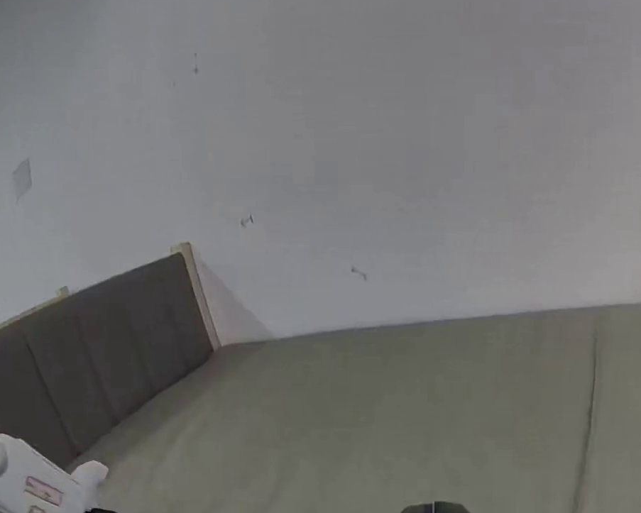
Checking: how far is the surface at (608, 137) from my camera right now?
[A] 140.8 centimetres [B] 48.2 centimetres [C] 28.2 centimetres [D] 82.4 centimetres
Answer:
[D]
The surface at (220, 123) or the surface at (380, 16), which one's closer?
[A] the surface at (380, 16) [B] the surface at (220, 123)
Answer:
[A]
Quick one: depth of the surface at (234, 152)?
[A] 65.3 centimetres [B] 126.4 centimetres
Answer:
[B]
